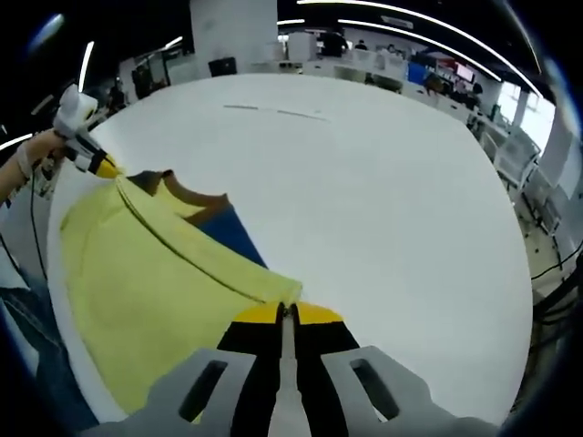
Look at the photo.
What's the camera's distance to the spot at 187,202?
1: 0.107 metres
2: 0.191 metres
3: 0.342 metres
=> 2
How far is the blue panel @ 232,237 from where the picture was taken?
1: 0.083 metres
2: 0.043 metres
3: 0.159 metres
4: 0.307 metres
=> 3
State how much farther from the camera the spot at 397,175 is than the spot at 233,208.
1: 0.164 metres
2: 0.042 metres
3: 0.021 metres
4: 0.083 metres
=> 2
